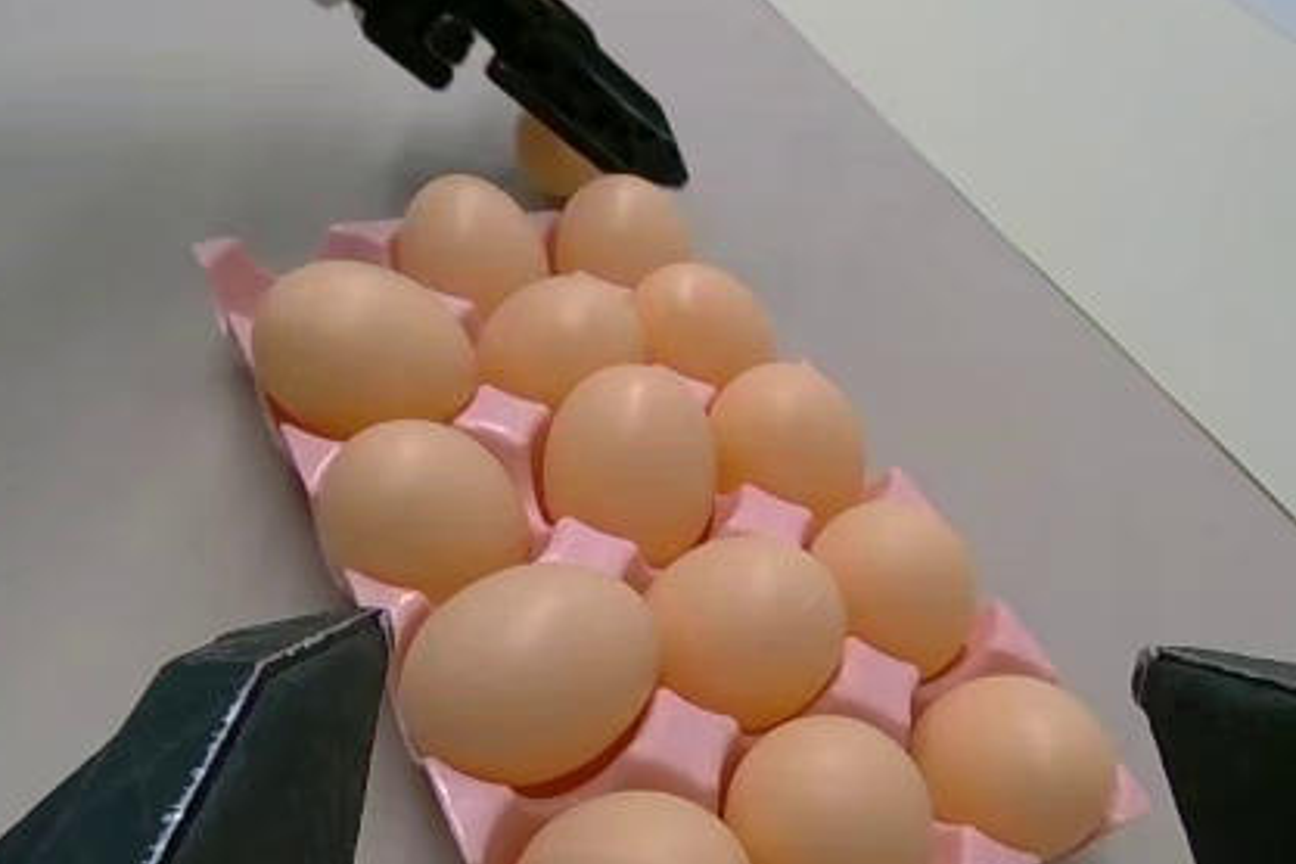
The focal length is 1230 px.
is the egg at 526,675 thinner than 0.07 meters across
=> yes
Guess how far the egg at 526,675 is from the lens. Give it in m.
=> approximately 0.217 meters
